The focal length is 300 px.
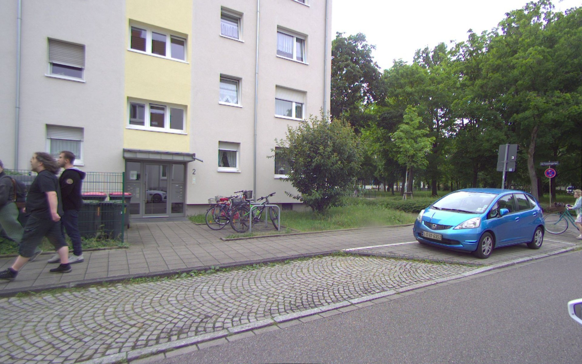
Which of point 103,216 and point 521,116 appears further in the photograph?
point 521,116

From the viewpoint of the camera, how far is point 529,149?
21889 mm

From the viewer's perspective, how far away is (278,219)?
30.4 feet

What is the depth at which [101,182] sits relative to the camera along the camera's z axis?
1044 cm

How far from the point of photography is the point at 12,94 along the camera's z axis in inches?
363

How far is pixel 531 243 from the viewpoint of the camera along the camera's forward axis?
795 centimetres

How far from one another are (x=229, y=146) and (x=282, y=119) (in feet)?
9.40

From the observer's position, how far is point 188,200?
1202cm

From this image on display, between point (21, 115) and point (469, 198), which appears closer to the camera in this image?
point (469, 198)

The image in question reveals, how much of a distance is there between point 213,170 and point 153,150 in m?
2.68

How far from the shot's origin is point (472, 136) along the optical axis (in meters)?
28.8

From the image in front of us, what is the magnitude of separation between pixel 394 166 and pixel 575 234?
1166 inches

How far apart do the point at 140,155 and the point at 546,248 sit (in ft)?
40.3

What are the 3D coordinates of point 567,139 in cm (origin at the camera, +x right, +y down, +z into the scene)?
(2096, -332, 2278)

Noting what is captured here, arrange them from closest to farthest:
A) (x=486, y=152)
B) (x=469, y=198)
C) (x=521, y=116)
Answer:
(x=469, y=198), (x=521, y=116), (x=486, y=152)

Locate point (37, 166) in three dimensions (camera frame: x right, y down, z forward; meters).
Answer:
(-3.84, -0.25, 4.48)

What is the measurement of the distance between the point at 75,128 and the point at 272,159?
7.49 metres

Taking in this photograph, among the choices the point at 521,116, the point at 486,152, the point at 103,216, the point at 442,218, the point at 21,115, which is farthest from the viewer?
the point at 486,152

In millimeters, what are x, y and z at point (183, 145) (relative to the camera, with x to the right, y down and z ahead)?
(-4368, -1486, 11892)

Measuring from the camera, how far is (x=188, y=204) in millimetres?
12185

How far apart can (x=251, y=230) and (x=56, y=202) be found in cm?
456

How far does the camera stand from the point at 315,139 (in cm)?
1064

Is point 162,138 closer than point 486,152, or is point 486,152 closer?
point 162,138
